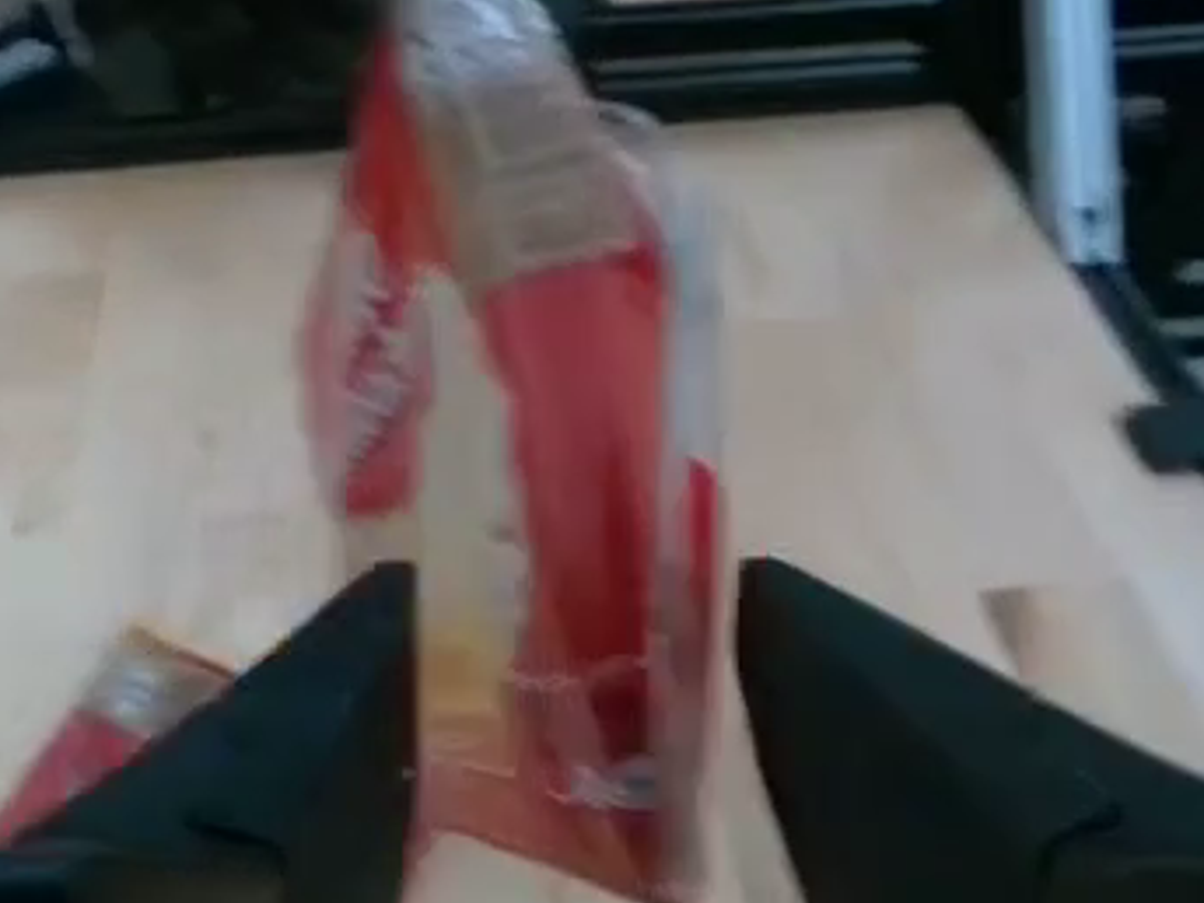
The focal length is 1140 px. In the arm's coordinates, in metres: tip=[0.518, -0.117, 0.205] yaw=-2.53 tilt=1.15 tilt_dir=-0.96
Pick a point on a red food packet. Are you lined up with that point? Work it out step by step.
Red food packet: at (530, 425)
Where the gripper would land if it went straight down: (572, 598)
Error right in the picture: about -0.003 m
Error up in the picture: about 0.015 m
Picture right, in the arm's axes = (cos(yaw), sin(yaw)) = (cos(-2.53), sin(-2.53)) = (-0.819, -0.574)
Picture up, in the arm's axes = (-sin(yaw), cos(yaw)) = (0.574, -0.819)
Move = error right * picture right + error up * picture up = -0.003 * (-0.819, -0.574) + 0.015 * (0.574, -0.819) = (0.011, -0.011) m
New position = tip + move = (0.518, -0.117) + (0.011, -0.011) = (0.529, -0.128) m
Length of the move = sqrt(0.011^2 + (-0.011)^2) = 0.016 m
Lined up (within 0.02 m)? 0.016 < 0.02, so yes
